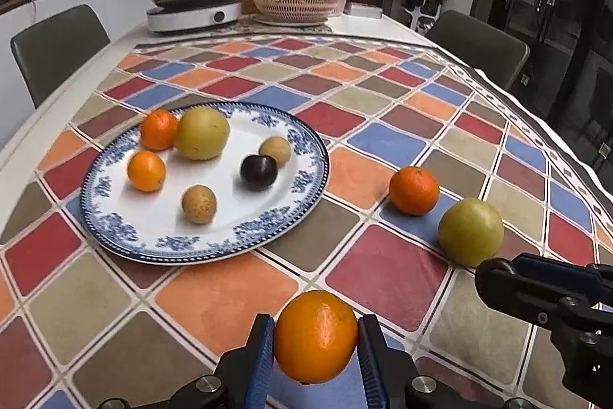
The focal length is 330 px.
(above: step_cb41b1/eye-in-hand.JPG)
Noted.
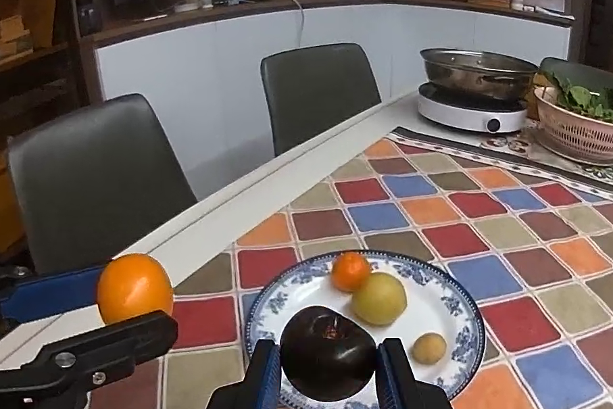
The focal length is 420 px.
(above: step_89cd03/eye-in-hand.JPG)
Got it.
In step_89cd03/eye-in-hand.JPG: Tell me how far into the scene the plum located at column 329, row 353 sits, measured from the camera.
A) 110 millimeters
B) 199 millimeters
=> A) 110 millimeters
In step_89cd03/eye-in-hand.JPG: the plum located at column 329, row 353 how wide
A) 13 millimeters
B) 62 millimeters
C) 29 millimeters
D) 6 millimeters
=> C) 29 millimeters
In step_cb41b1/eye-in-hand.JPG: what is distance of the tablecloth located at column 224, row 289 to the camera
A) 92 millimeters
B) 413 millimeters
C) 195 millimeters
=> C) 195 millimeters
